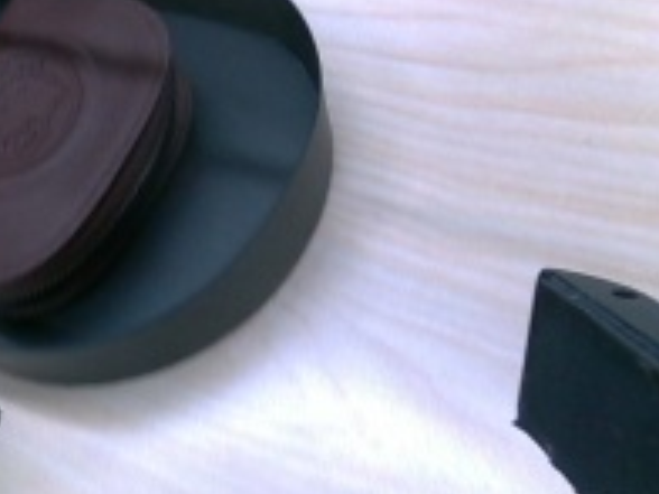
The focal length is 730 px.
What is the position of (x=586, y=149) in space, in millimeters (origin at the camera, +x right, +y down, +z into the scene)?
(71, -27, 225)

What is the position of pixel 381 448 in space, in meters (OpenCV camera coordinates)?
(0.012, 0.051, 0.189)

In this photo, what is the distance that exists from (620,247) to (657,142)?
0.035 metres

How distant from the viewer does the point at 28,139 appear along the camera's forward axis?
0.215m

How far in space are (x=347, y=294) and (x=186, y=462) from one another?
0.212ft

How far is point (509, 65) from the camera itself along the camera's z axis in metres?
0.243

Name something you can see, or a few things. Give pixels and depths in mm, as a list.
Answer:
- tray wall (270, 216): 189 mm
- wallet (42, 129): 215 mm

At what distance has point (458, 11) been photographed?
0.257 m

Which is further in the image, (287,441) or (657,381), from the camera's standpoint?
(287,441)

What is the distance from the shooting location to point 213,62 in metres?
0.257

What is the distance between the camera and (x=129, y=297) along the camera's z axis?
0.711 ft

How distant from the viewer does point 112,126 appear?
0.212 m

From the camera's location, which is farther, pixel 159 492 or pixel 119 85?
pixel 119 85

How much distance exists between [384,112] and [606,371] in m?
0.162

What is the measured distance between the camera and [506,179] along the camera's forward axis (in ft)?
0.732

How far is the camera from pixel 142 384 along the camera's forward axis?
0.670 ft

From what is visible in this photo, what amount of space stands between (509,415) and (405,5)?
14.5 cm

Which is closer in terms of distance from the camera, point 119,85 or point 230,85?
point 119,85
